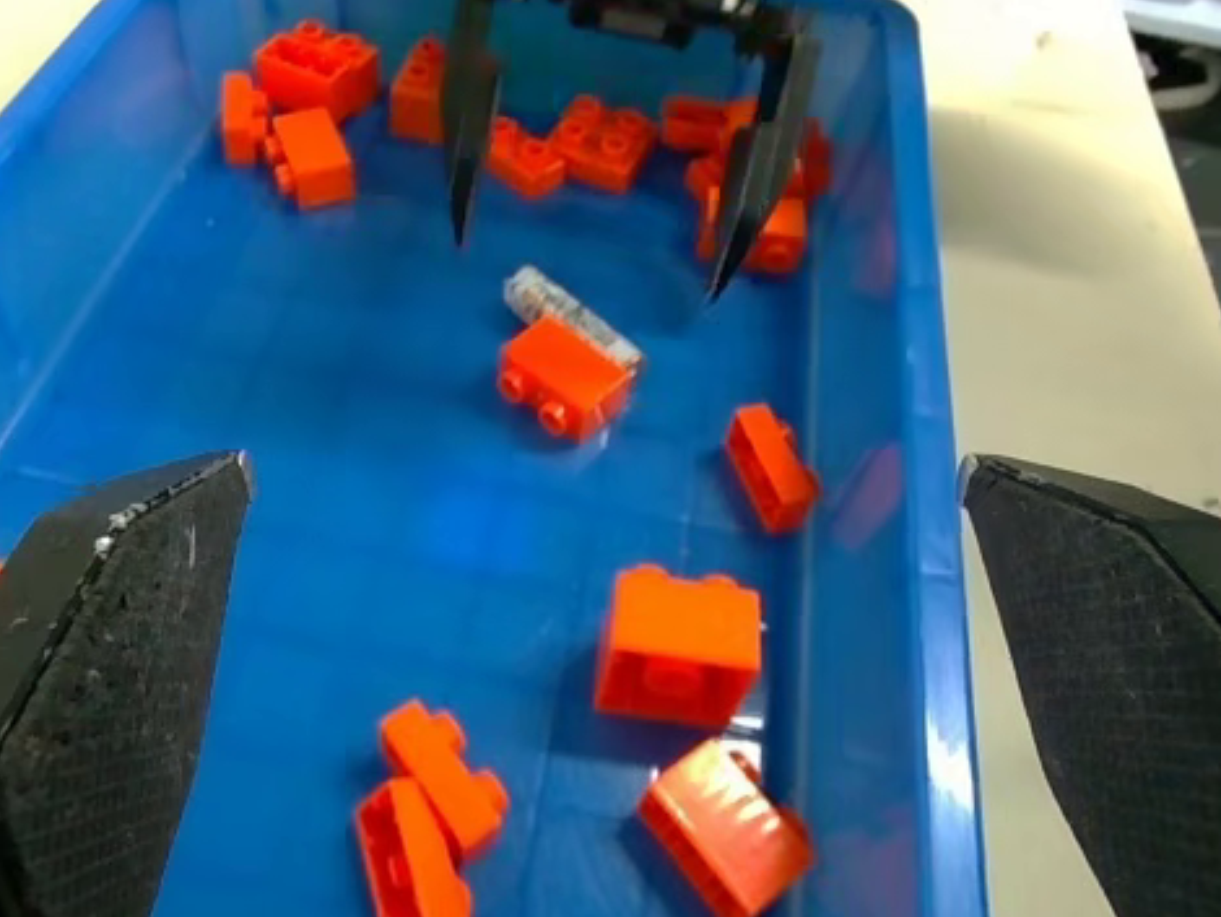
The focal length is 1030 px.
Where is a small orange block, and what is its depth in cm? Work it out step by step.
Position in the image: (739, 848)
Endpoints: (680, 870), (764, 796)
Size in pixels = √((764 − 680)² + (870 − 796)²) = 112 px
Physical size ≈ 2.2 cm
Distance = focal length × physical size ÷ size in pixels = 1030 × 2.2 ÷ 112 = 20.2 cm
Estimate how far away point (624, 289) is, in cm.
31.2
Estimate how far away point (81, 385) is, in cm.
27.5
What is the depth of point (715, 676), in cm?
21.2
